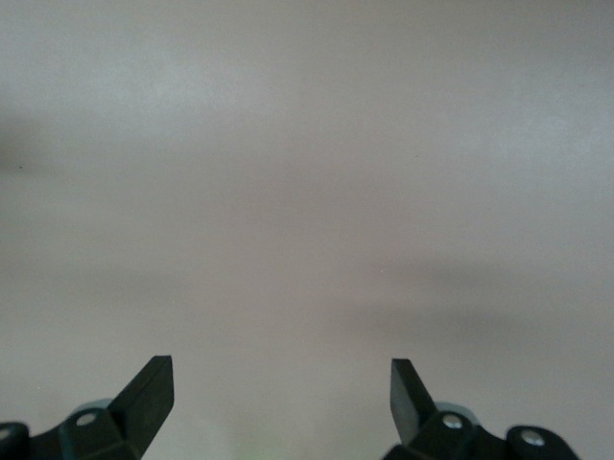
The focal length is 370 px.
**What's the depth of the point at (378, 238) in this frame?**
roughly 53.4 centimeters

**From where this photo was taken, how far away is the point at (301, 379)?**
roughly 58.2 centimeters

**Distance from the point at (238, 402) to the point at (301, 379)?**
roughly 11.1 centimeters

